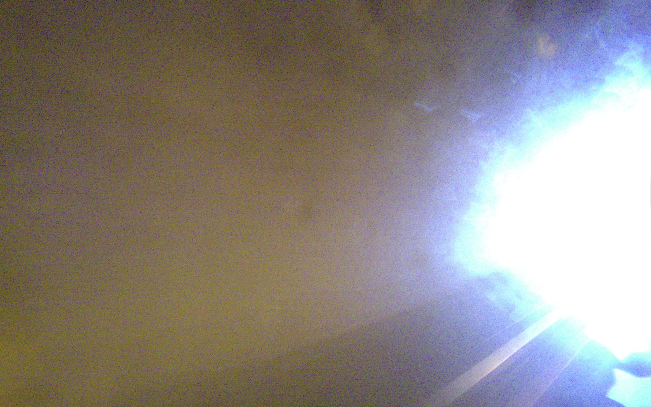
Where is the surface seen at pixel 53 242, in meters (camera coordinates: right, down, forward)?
(-1.63, 0.25, 2.04)

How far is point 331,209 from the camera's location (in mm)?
3500

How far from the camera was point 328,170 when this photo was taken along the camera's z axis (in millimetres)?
3540

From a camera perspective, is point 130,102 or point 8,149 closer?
point 8,149

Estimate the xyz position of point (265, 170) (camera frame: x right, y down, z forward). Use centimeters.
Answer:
(-50, -26, 305)

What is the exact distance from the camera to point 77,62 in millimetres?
2115

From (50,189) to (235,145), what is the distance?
1287mm

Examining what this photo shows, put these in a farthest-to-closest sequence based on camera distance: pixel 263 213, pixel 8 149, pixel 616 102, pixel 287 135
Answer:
1. pixel 616 102
2. pixel 287 135
3. pixel 263 213
4. pixel 8 149

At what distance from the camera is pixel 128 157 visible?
2355 mm

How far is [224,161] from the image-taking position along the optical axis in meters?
2.80

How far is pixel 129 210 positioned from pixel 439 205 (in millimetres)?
3985

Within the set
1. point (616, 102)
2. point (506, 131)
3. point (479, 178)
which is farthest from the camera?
point (616, 102)

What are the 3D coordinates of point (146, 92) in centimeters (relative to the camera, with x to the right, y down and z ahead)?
(-127, -75, 245)

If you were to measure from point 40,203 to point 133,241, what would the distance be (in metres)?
0.56

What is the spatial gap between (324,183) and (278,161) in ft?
1.96

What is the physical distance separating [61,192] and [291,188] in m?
1.75

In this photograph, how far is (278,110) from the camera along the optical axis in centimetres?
312

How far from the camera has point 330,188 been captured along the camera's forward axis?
3533mm

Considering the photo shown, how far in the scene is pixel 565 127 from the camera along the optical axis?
8670 millimetres

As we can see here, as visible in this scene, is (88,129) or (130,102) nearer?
(88,129)

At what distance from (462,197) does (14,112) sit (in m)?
5.32

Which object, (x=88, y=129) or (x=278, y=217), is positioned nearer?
(x=88, y=129)

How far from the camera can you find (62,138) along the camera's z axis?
2.11 meters
